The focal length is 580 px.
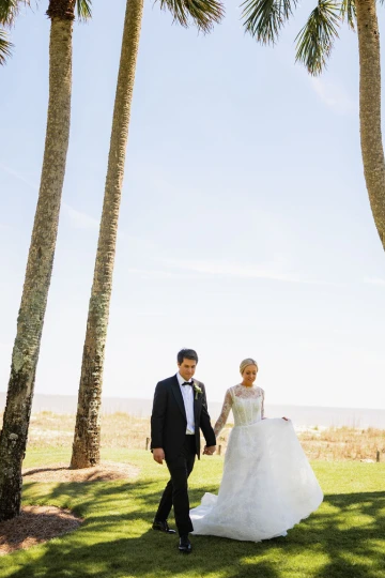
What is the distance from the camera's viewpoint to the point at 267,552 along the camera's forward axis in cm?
611

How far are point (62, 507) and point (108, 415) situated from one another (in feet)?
74.7

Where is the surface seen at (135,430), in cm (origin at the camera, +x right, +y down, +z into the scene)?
(-238, 591, 2459)

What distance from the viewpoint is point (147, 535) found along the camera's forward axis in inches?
274

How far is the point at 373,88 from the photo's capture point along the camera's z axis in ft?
33.0

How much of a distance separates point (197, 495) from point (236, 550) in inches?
116

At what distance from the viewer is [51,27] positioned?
9.12 m

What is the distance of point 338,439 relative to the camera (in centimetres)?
2438

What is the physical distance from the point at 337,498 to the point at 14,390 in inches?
197

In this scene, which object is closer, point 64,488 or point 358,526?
point 358,526

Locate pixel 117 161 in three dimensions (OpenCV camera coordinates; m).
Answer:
(-1.60, -2.71, 12.35)

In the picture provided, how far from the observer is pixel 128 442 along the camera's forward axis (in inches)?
744

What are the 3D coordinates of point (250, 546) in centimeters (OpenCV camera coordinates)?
(63, 277, 632)

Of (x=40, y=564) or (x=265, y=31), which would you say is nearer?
(x=40, y=564)

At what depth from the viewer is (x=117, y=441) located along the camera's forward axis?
1897 cm

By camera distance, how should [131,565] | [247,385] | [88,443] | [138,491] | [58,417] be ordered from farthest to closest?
[58,417], [88,443], [138,491], [247,385], [131,565]

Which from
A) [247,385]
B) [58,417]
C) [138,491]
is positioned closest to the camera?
[247,385]

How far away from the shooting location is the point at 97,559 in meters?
6.12

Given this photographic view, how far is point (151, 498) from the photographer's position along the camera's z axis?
8.97 m

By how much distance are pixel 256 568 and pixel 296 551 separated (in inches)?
28.0

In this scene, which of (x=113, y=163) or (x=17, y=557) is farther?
(x=113, y=163)

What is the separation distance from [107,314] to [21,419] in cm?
412

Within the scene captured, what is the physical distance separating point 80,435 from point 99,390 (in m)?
0.91
